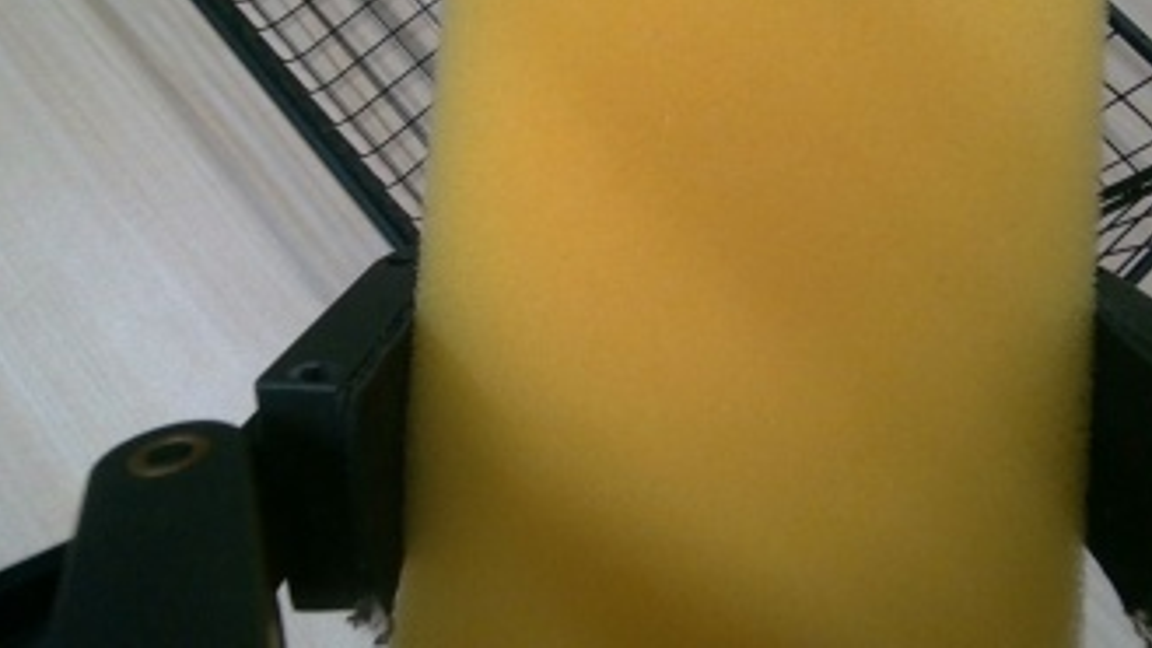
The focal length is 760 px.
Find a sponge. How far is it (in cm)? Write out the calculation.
Position in the image: (761, 246)
Endpoints: (426, 231), (1091, 259)
Size in pixels = √((1091 - 426)² + (259 - 231)²) = 666 px
Physical size ≈ 6.5 cm
Distance from the camera = focal length · physical size / size in pixels = 760 · 6.5 / 666 = 7.4 cm
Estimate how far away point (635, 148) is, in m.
0.07
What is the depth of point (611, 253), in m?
0.07
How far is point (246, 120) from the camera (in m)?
0.23
